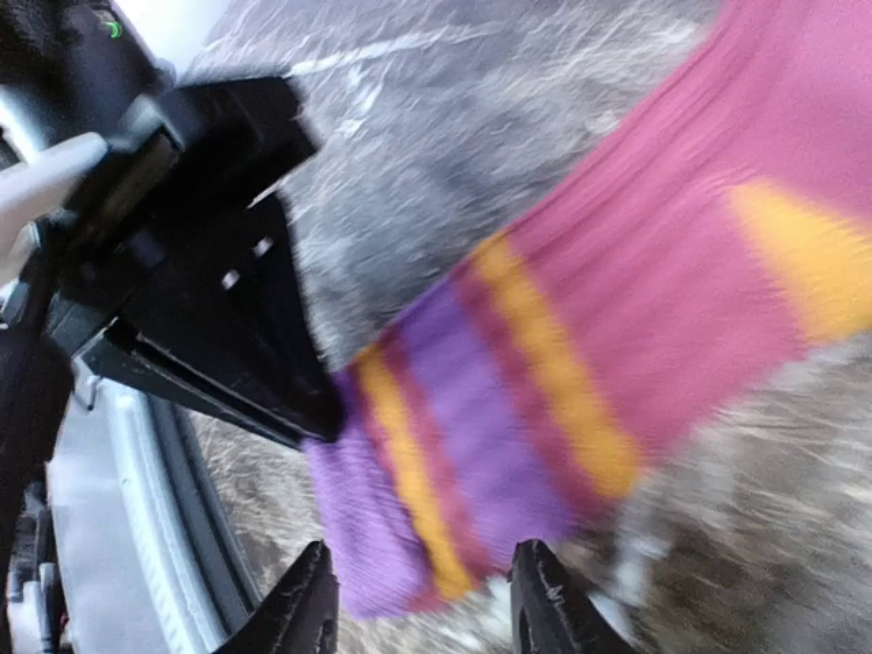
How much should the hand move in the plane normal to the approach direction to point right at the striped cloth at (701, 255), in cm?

Go 6.2 centimeters right and 6.2 centimeters up.

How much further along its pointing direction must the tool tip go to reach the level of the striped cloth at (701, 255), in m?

Roughly 0.029 meters ahead of the tips.

